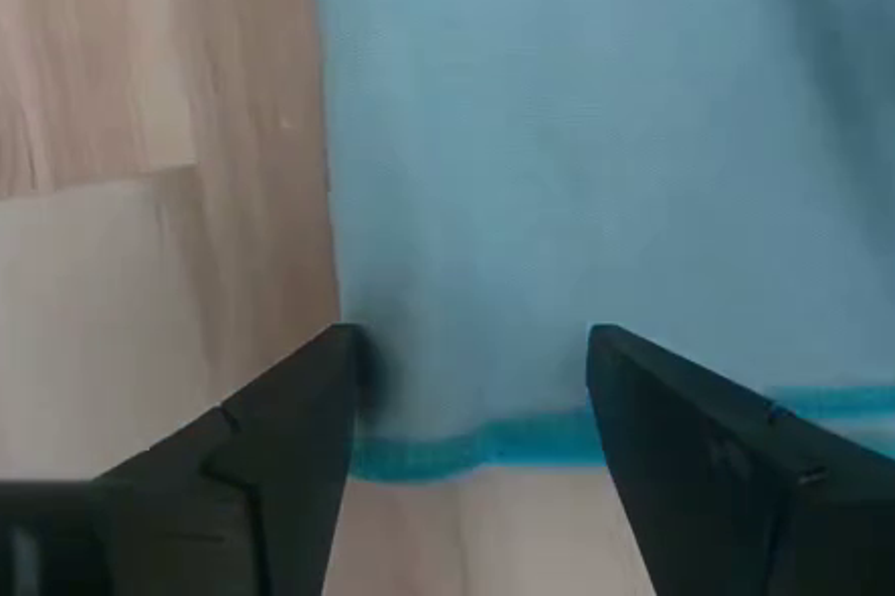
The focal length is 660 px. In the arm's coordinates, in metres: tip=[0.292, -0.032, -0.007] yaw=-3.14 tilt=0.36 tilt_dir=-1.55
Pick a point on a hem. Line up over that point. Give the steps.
Hem: at (467, 451)
Going straight down, the gripper lands at: (469, 341)
Error right in the image ≈ 0.000 m
Error up in the image ≈ -0.020 m
Image right, in the arm's axes = (cos(yaw), sin(yaw)) = (cos(-3.14), sin(-3.14)) = (-1.000, -0.002)
Image up, in the arm's axes = (-sin(yaw), cos(yaw)) = (0.002, -1.000)
Move = error right × image right + error up × image up = 0.000 × (-1.000, -0.002) + (-0.020) × (0.002, -1.000) = (0.000, 0.020) m
New position = tip + move = (0.292, -0.032) + (0.000, 0.020) = (0.292, -0.012) m
Distance to move = √(0.000² + 0.020²) = 0.02000 m
Lined up to begin with (within 0.02 m)? 0.02000 ≥ 0.02, so no
